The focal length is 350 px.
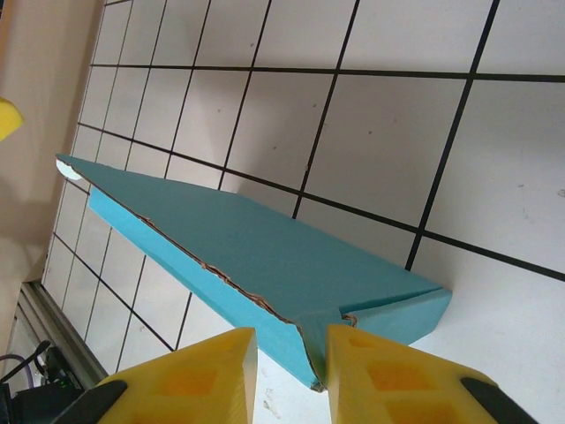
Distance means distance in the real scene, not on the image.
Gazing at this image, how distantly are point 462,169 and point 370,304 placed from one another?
121mm

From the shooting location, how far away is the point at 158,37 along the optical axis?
0.46 metres

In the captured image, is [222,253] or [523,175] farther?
[523,175]

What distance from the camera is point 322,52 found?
28.5 centimetres

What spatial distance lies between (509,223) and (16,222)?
79.2 cm

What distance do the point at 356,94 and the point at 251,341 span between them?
225 millimetres

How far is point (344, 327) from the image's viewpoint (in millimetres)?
87

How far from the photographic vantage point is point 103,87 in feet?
1.79

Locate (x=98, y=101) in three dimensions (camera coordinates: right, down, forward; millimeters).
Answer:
(-294, -183, 553)

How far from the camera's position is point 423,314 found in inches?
7.07

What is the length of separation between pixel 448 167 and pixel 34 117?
713 millimetres

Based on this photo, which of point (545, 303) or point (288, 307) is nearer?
point (288, 307)

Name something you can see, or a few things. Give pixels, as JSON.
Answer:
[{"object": "box", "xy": [282, 256]}]

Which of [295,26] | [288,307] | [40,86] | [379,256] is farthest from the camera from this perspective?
[40,86]

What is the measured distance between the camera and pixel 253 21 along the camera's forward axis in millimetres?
341

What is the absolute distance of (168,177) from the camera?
408mm

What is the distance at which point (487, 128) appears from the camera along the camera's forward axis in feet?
0.67

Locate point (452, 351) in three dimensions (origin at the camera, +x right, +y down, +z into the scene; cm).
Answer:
(10.0, 8.0, 20.4)
